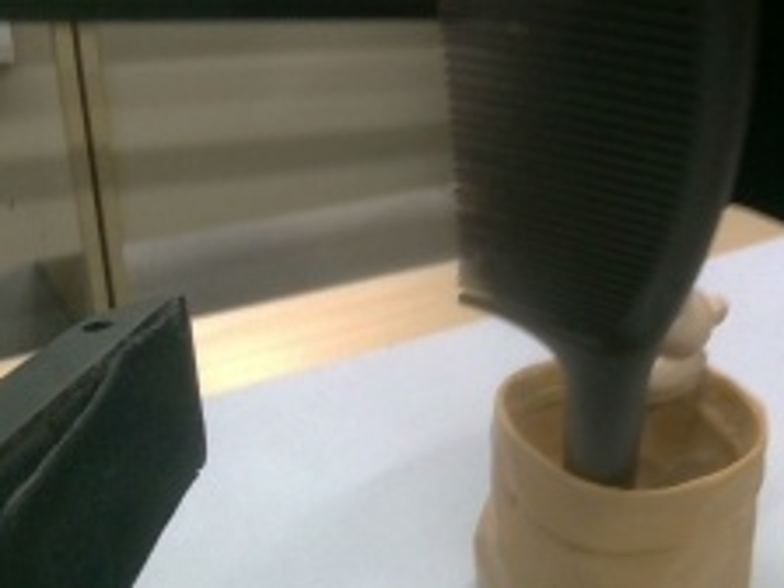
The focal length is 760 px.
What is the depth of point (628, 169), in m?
0.132
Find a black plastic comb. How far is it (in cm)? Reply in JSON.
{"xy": [596, 12], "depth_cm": 12.1}
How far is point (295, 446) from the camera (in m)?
0.298
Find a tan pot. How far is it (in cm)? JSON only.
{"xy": [614, 565], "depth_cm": 18.7}
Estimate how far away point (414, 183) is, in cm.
171.2
